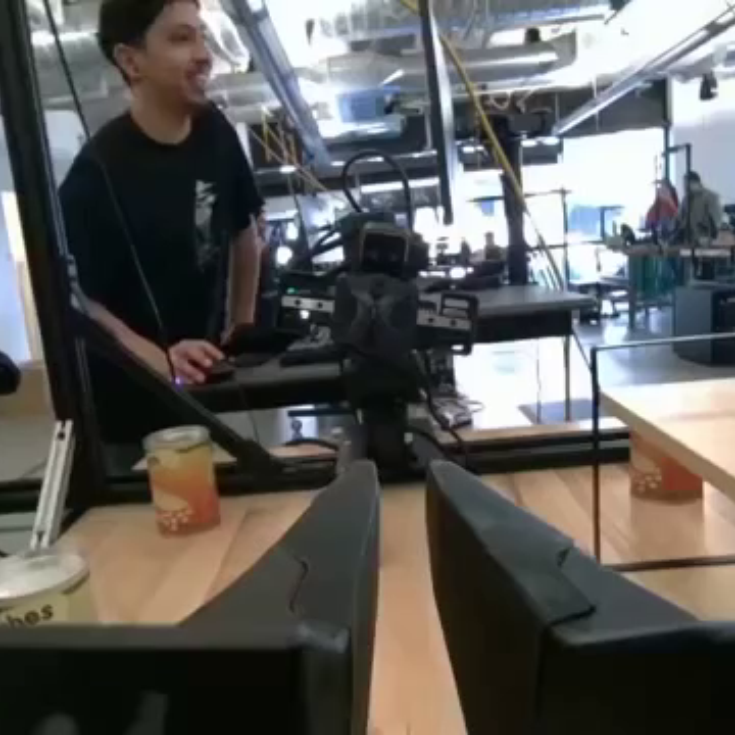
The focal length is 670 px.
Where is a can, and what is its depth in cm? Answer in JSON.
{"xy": [180, 458], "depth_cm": 66.0}
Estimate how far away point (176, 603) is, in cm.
54.1
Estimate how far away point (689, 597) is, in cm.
47.6
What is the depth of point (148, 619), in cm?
52.0
